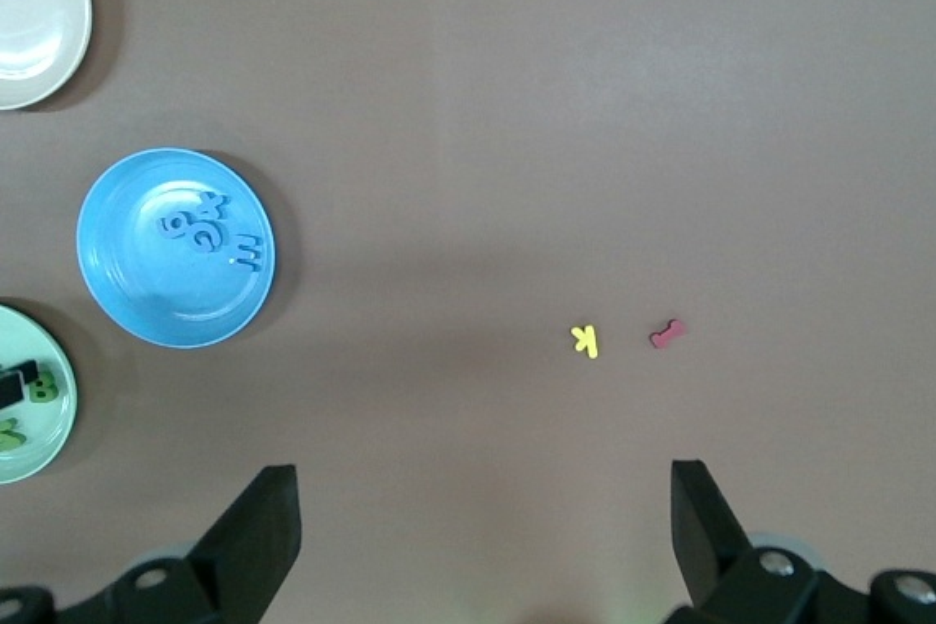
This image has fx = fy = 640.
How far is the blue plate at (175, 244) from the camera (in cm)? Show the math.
True span ≈ 19.6 cm
Edge pixels: (175, 149), (175, 346)
Span in the image = 346 - 149 = 197 px
Distance from the camera = focal length · true span / span in the image = 640 · 19.6 / 197 = 63.7 cm
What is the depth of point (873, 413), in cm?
64.1
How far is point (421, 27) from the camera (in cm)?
60.0
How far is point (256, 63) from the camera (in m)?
0.610
